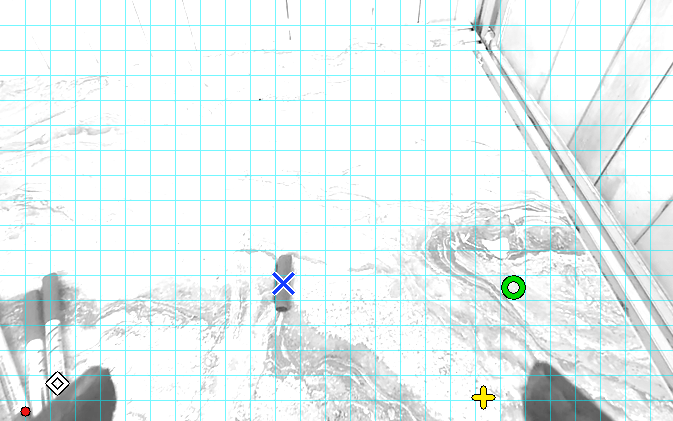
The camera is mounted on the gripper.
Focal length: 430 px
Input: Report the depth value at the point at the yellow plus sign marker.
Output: 0.310 meters.
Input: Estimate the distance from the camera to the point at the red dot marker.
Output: 0.301 meters.
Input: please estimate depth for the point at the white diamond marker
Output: 0.308 meters.
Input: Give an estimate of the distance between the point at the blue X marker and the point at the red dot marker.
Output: 0.191 meters.
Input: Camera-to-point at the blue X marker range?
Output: 0.345 meters.
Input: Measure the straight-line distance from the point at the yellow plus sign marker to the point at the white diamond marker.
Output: 0.295 meters.
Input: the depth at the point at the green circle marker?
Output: 0.352 meters.
